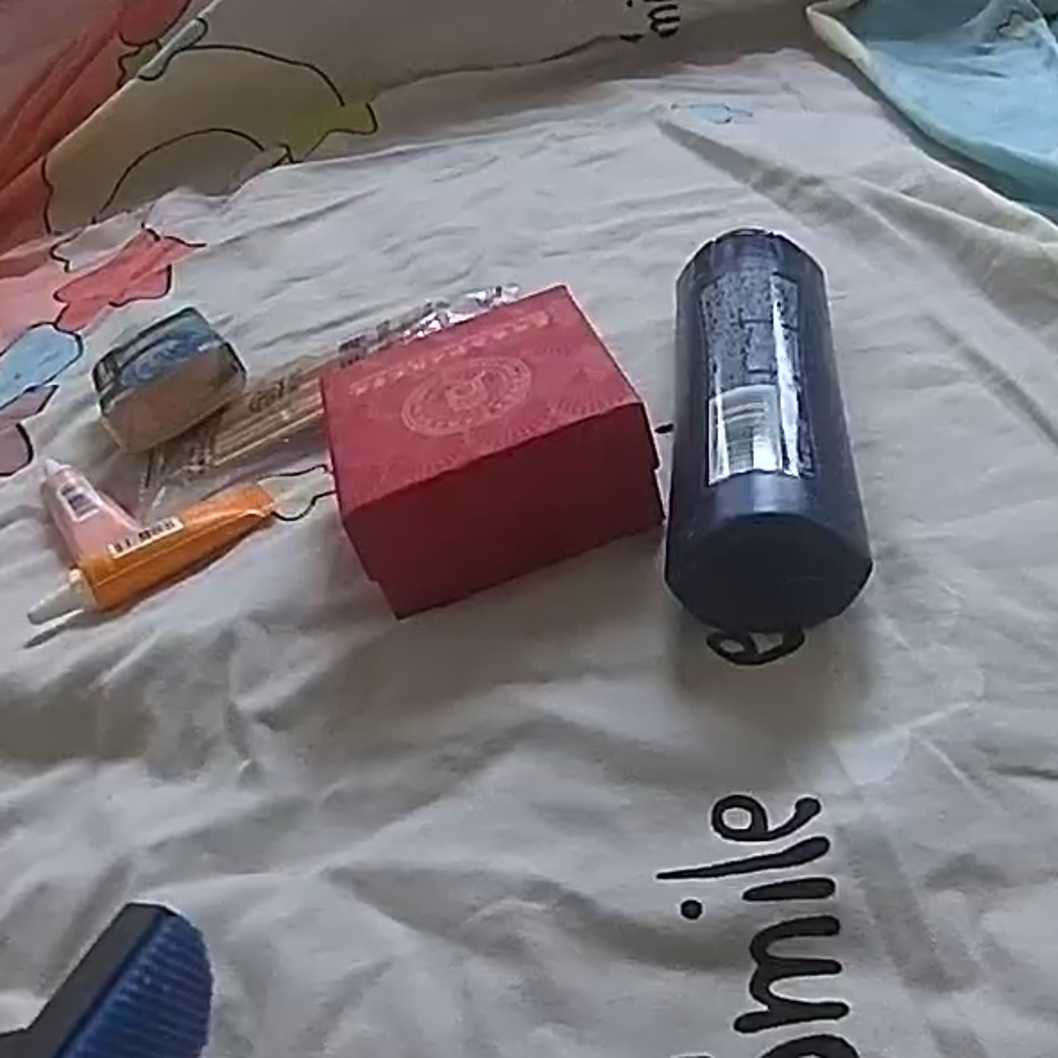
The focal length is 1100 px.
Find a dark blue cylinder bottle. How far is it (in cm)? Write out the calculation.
Pixel: (763, 434)
Endpoints: (669, 459), (847, 428)
Apparent size = sqrt((847 - 669)^2 + (459 - 428)^2) = 181 px
Real size ≈ 4.0 cm
Distance = focal length * real size / apparent size = 1100 * 4.0 / 181 = 24.3 cm
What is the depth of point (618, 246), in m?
0.372
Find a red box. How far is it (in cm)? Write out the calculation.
Pixel: (491, 469)
Endpoints: (338, 502), (636, 395)
Apparent size = sqrt((636 - 338)^2 + (502 - 395)^2) = 317 px
Real size ≈ 6.9 cm
Distance = focal length * real size / apparent size = 1100 * 6.9 / 317 = 23.9 cm
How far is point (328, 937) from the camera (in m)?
0.195
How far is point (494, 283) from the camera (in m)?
0.365
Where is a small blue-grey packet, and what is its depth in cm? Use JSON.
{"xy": [169, 366], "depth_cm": 31.1}
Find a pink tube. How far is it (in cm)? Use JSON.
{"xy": [83, 505], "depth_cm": 30.0}
